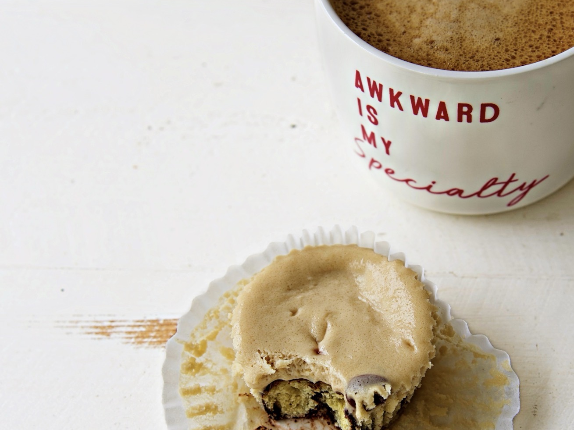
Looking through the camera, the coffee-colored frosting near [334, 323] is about 15.0 inches away.
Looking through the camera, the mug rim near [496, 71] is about 14.5 inches away.
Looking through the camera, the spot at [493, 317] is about 16.4 inches away.
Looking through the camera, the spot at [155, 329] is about 16.6 inches away.
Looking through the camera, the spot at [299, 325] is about 15.0 inches away.
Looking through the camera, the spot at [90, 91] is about 19.1 inches away.
